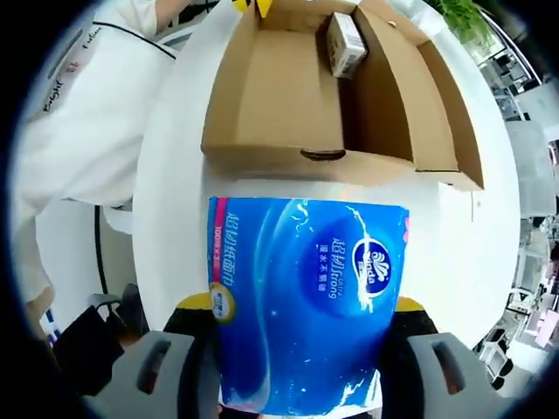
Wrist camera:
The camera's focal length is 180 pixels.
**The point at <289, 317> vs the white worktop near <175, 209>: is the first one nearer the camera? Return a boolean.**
true

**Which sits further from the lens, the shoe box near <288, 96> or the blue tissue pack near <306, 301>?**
the shoe box

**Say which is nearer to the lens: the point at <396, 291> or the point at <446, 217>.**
the point at <396, 291>

